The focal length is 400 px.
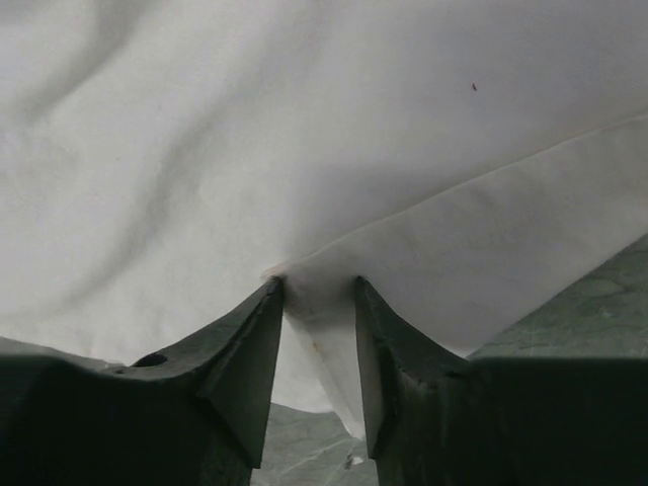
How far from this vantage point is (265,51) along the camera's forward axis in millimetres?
114

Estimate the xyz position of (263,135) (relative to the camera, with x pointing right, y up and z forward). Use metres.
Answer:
(-0.022, 0.034, 0.126)

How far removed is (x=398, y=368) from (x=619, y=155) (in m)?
0.10

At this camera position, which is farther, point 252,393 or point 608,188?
point 608,188

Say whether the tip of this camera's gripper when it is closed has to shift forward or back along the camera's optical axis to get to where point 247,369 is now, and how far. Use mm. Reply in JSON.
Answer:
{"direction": "back", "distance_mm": 58}

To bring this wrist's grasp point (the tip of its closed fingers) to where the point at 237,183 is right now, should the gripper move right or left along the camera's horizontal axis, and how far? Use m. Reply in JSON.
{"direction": "left", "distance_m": 0.027}

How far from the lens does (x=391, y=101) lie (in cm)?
11.9

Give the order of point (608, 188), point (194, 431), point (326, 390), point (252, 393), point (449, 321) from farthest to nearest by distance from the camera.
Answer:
point (326, 390)
point (449, 321)
point (608, 188)
point (252, 393)
point (194, 431)

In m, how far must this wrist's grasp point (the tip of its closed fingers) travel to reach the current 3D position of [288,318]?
0.02

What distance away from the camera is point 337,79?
117mm

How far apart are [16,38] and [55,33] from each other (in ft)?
0.04

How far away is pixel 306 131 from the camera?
12.5 cm

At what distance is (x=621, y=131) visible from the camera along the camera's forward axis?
0.385 feet

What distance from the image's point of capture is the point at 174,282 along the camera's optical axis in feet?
0.51

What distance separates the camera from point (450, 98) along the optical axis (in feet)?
0.38

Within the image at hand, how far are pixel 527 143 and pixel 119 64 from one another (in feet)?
0.41

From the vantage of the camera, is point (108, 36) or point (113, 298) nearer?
point (108, 36)

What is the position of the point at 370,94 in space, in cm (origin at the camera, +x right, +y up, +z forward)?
(1.1, 4.4, 11.8)

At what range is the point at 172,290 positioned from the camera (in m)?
0.16

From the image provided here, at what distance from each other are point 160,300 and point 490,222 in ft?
0.43

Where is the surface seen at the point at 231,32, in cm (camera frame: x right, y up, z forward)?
(-2.9, 5.9, 11.2)

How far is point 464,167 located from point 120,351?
0.539 ft

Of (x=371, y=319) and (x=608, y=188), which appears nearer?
(x=371, y=319)

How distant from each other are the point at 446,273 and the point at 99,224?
0.13 metres

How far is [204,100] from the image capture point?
0.401 feet

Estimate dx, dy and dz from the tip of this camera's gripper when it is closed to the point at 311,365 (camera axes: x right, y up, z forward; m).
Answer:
(-0.004, -0.035, 0.022)

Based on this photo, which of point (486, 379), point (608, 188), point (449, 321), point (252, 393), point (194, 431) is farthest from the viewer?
point (449, 321)
